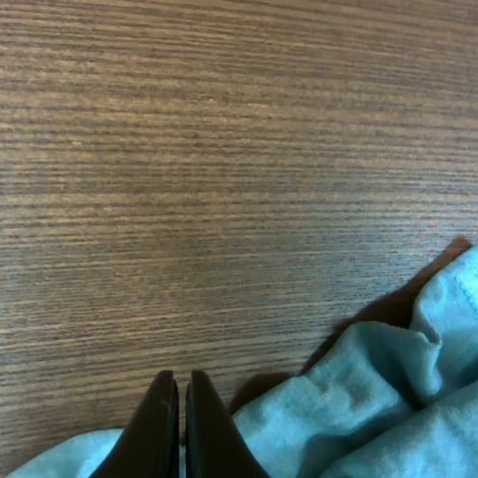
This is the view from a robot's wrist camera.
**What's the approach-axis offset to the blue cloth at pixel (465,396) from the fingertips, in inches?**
About 0.6 inches.

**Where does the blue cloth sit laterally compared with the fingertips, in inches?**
Right: 3.0 inches.

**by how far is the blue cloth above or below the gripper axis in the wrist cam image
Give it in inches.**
Down: 0.7 inches.

